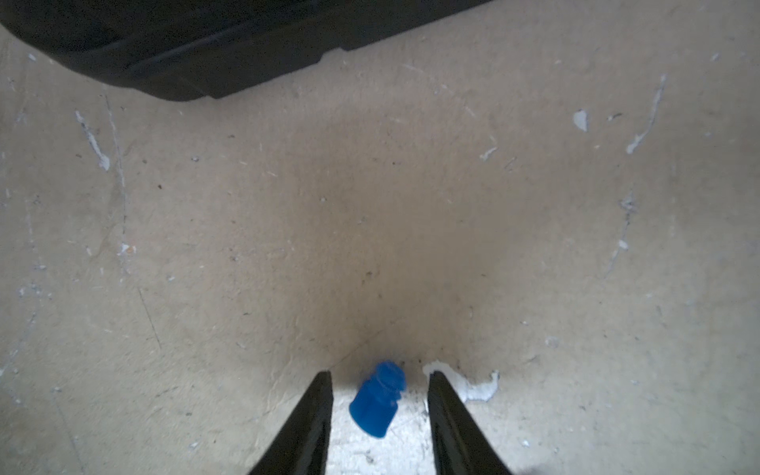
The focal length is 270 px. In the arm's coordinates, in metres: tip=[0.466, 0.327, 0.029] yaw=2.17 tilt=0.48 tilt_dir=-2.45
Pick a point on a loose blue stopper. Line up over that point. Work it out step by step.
Loose blue stopper: at (371, 407)
Spot straight below the gripper: (380, 384)
Error right in the image: about -0.003 m
Error up in the image: about -0.006 m
Image right, in the arm's axes = (cos(yaw), sin(yaw)) = (cos(2.17), sin(2.17)) = (-0.564, 0.826)
Image up, in the arm's axes = (-sin(yaw), cos(yaw)) = (-0.826, -0.564)
Move = error right * image right + error up * image up = -0.003 * (-0.564, 0.826) + (-0.006) * (-0.826, -0.564) = (0.007, 0.001) m
Target = tip + move = (0.466, 0.327) + (0.007, 0.001) = (0.473, 0.328) m
Distance to move = sqrt(0.007^2 + 0.001^2) = 0.007 m
Already lined up (within 0.02 m)? 0.007 < 0.02, so yes
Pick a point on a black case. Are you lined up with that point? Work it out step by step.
Black case: at (206, 49)
Spot straight below the gripper: (380, 384)
Error right in the image: about -0.049 m
Error up in the image: about 0.099 m
Image right, in the arm's axes = (cos(yaw), sin(yaw)) = (cos(2.17), sin(2.17)) = (-0.564, 0.826)
Image up, in the arm's axes = (-sin(yaw), cos(yaw)) = (-0.826, -0.564)
Move = error right * image right + error up * image up = -0.049 * (-0.564, 0.826) + 0.099 * (-0.826, -0.564) = (-0.054, -0.096) m
Target = tip + move = (0.466, 0.327) + (-0.054, -0.096) = (0.412, 0.231) m
Distance to move = sqrt((-0.054)^2 + (-0.096)^2) = 0.110 m
Lined up (within 0.02 m)? 0.110 >= 0.02, so no
